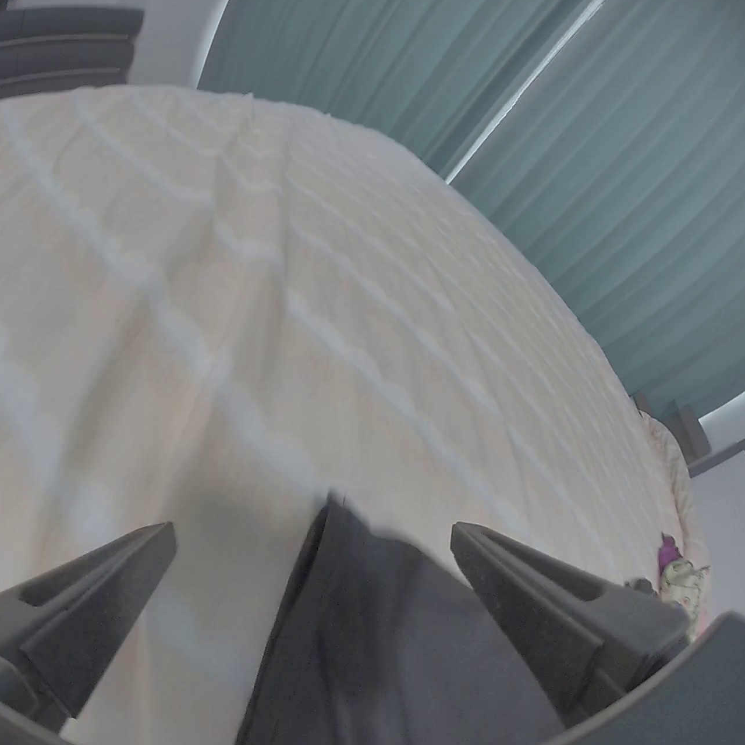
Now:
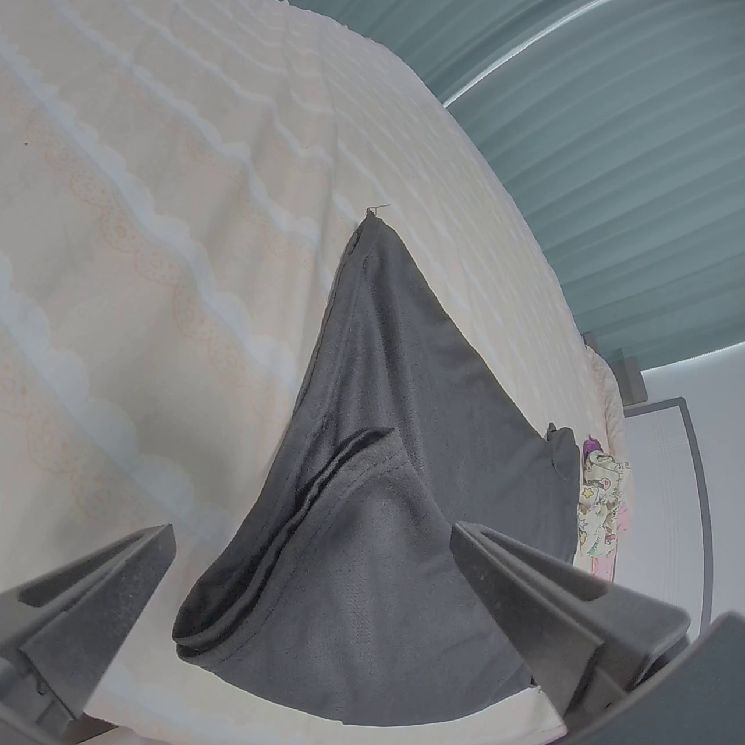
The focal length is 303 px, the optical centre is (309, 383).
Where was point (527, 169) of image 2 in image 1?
[546, 232]
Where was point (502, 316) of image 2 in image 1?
[565, 481]
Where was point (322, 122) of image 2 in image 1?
[264, 273]
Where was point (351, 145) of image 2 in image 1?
[322, 297]
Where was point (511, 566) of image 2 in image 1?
on the gripper
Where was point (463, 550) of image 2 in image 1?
on the gripper
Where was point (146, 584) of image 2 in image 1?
on the gripper
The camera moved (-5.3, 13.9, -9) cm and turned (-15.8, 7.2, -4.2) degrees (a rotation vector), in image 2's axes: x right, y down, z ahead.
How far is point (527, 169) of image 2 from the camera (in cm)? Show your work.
In image 1: (546, 232)
Lens distortion: too large to triangulate
Estimated depth ≈ 100.1 cm
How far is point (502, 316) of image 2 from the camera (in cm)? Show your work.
In image 1: (565, 481)
Lens distortion: too large to triangulate
Estimated depth ≈ 38.6 cm
